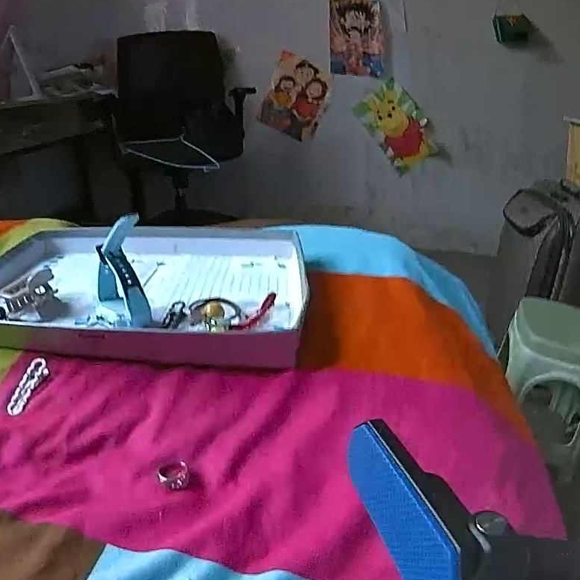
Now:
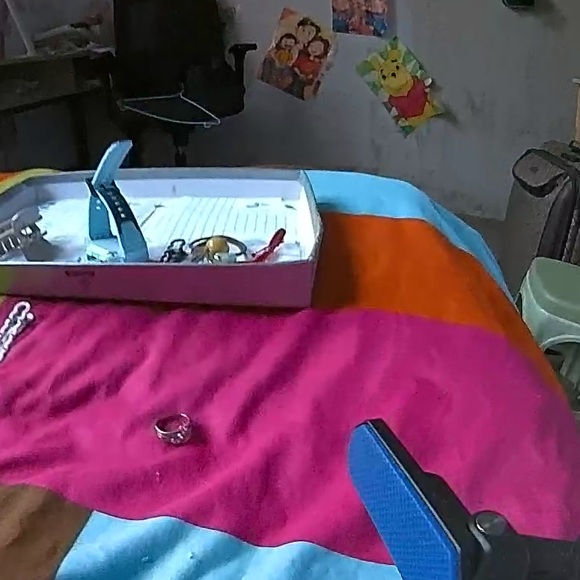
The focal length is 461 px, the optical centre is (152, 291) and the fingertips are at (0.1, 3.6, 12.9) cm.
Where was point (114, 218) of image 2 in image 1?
[121, 283]
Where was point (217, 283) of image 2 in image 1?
[213, 346]
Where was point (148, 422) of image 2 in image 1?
[151, 470]
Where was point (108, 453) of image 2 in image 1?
[118, 496]
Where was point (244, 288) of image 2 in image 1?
[236, 351]
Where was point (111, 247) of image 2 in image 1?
[119, 309]
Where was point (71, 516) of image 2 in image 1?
[88, 549]
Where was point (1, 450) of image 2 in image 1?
[24, 492]
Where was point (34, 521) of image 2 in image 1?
[57, 554]
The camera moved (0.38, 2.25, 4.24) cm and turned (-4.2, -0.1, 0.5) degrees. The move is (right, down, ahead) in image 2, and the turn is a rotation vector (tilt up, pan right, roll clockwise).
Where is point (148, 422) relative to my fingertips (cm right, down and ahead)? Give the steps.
Match in image 1: (151, 470)
Lens distortion: too large to triangulate
Depth by eye ≈ 25.5 cm
Right of the camera ≈ -0.2 cm
Down from the camera ≈ 7.5 cm
From the fingertips = (right, down, depth) − fingertips = (-0.2, 7.5, 25.5) − (0.1, 3.6, 12.9) = (-0.3, 3.9, 12.6) cm
Between the fingers? no
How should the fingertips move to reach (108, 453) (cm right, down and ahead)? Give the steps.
Match in image 1: (118, 496)
Lens distortion: large, but it has little effect on this depth
Corrected for the turn = (118, 496) rotated by (4.2, 0.1, -0.5) degrees = (121, 457)
Parallax in x = 121 − 108 = 13 px
Pixels from centre = 121 − 152 = -31 px
Depth = (focal length × move right − pixels from centre × move ahead) / parallax = (461 × 0.38 − (-31) × 4.24) / 13 = (175.18 − (-131.44)) / 13 = 306.62 / 13 = 23.6 cm
Right of the camera ≈ -2.3 cm
Down from the camera ≈ 8.6 cm
From the fingertips = (right, down, depth) − fingertips = (-2.3, 8.6, 23.6) − (0.1, 3.6, 12.9) = (-2.4, 5.0, 10.7) cm
Between the fingers? no
